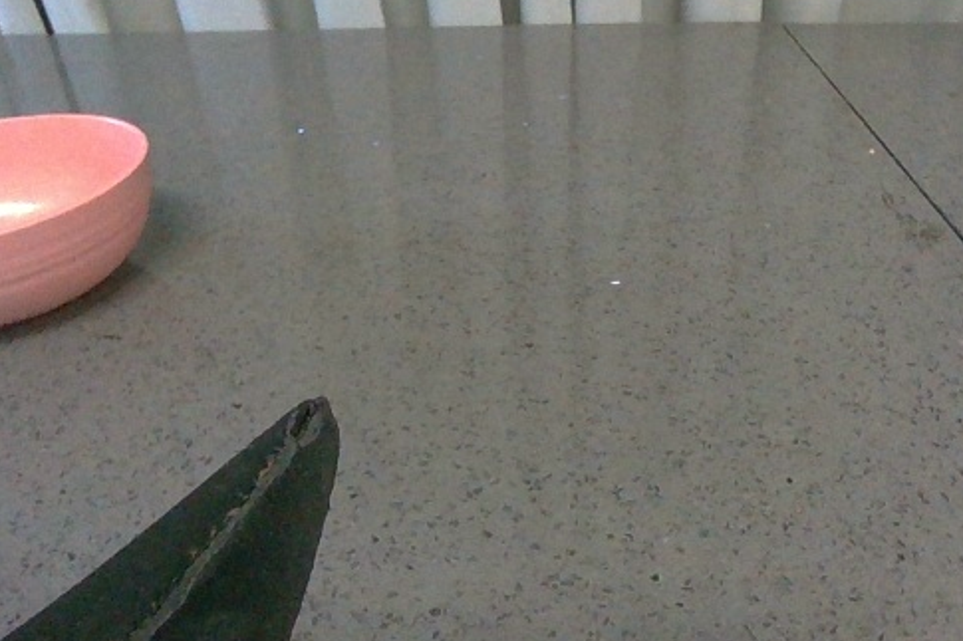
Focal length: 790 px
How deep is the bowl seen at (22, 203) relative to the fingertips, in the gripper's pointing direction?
261 mm
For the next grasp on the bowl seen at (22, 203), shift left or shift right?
Left
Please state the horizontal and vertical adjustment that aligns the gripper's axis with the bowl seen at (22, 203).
274 mm left and 106 mm down
